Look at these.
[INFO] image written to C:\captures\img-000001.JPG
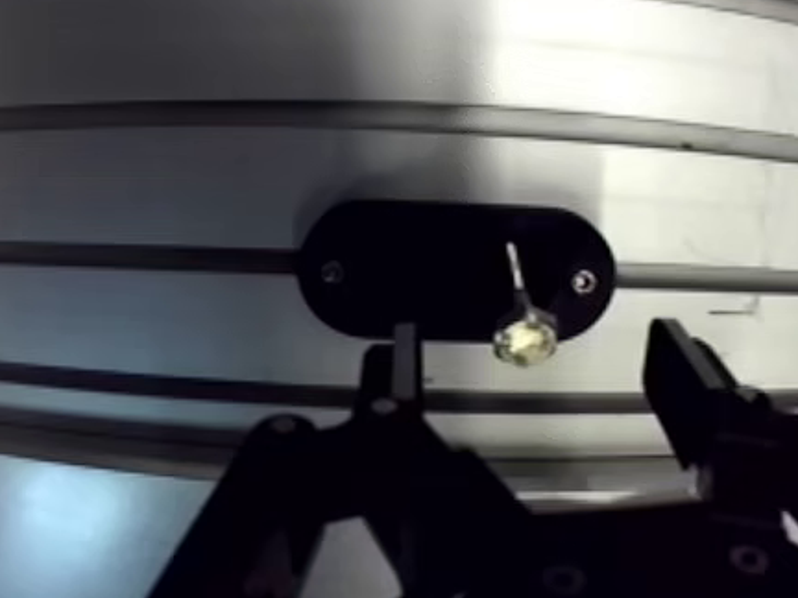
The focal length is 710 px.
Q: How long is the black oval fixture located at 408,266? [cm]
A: About 10.5 centimeters.
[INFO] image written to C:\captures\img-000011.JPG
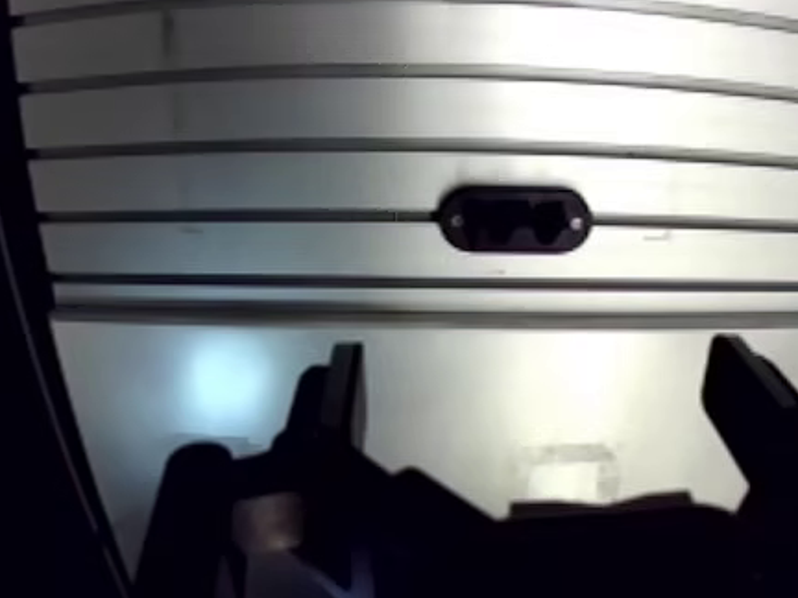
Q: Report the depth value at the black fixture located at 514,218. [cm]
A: About 47.1 centimeters.
